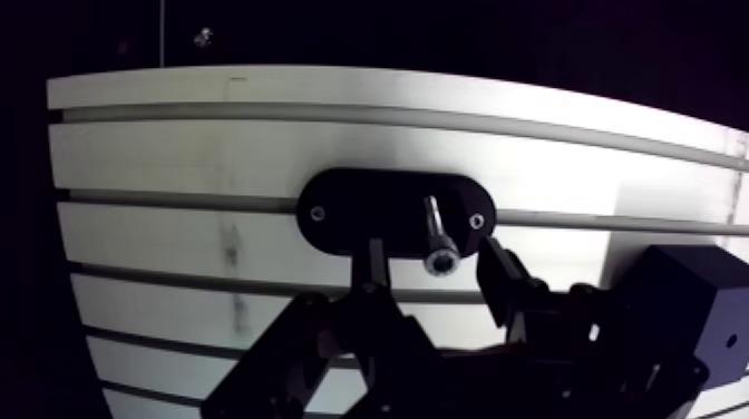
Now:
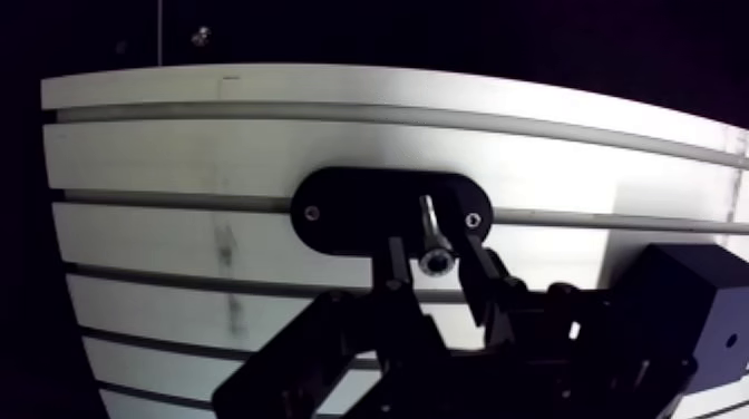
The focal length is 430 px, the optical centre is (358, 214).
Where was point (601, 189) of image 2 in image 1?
[602, 191]
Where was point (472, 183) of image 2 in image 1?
[476, 185]
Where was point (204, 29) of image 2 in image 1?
[207, 30]
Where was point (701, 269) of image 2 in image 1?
[701, 269]
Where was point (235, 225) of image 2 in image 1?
[241, 225]
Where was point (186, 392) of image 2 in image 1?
[191, 392]
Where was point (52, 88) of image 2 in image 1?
[58, 88]
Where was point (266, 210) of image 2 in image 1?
[272, 210]
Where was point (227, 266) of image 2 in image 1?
[233, 266]
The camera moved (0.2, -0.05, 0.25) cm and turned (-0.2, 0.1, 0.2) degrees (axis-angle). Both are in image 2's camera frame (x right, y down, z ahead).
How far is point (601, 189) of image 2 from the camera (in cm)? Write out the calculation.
Match in image 1: (602, 191)
Lens distortion: too large to triangulate
Estimated depth ≈ 22.1 cm
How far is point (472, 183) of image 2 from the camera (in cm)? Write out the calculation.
Match in image 1: (476, 185)
Lens distortion: small
Without the rotation = (476, 185) rotated by (0.2, -0.1, -0.2) degrees = (475, 183)
Disparity in x = 475 - 472 = 3 px, too small to triangulate
Estimated depth ≈ 21.3 cm
